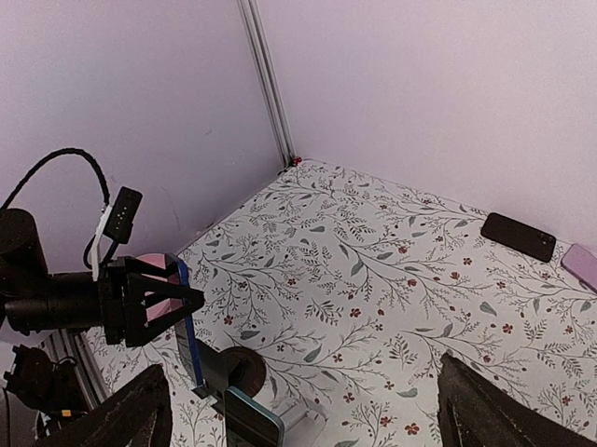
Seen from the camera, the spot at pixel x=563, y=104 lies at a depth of 34.1cm.
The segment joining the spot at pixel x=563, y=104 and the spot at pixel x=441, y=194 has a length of 32.0cm.
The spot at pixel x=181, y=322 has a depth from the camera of 30.4cm.
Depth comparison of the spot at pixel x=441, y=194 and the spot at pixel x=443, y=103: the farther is the spot at pixel x=441, y=194.
